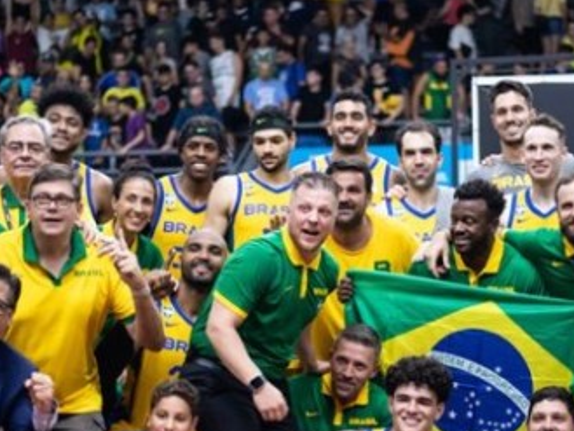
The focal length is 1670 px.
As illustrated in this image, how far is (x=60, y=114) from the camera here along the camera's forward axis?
813cm

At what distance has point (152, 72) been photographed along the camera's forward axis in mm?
18903

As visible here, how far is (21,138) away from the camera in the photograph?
303 inches

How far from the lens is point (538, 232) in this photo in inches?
297

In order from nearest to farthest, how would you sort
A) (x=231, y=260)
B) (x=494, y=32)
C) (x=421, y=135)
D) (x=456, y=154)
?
1. (x=231, y=260)
2. (x=421, y=135)
3. (x=456, y=154)
4. (x=494, y=32)

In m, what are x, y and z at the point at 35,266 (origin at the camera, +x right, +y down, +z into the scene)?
(-1.04, 0.21, 7.02)

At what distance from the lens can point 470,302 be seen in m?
7.47

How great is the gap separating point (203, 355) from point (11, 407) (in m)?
0.93

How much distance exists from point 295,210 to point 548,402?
132cm

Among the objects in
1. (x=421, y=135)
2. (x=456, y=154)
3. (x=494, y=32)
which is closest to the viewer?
(x=421, y=135)

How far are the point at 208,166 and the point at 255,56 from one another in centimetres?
1061

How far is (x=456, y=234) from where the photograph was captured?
24.0ft

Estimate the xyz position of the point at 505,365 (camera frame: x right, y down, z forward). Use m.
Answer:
(0.97, 0.67, 7.40)

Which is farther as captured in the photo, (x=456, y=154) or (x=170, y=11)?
(x=170, y=11)

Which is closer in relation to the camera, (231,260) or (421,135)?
(231,260)

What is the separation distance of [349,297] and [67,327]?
4.11ft

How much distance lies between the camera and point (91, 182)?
8205 mm

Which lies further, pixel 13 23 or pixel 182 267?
pixel 13 23

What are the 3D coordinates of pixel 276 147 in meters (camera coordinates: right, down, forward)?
(-0.05, -0.33, 8.20)

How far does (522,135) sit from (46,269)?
2710mm

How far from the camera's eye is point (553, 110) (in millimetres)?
12258

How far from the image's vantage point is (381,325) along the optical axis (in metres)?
7.48

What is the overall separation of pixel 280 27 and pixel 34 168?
12.6 m
